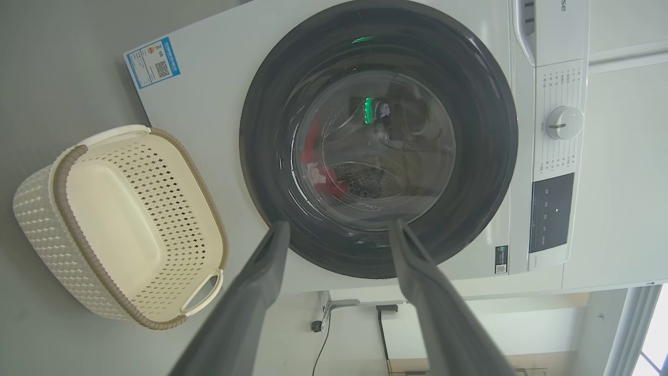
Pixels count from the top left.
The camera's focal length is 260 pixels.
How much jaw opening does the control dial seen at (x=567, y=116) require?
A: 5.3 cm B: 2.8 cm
A
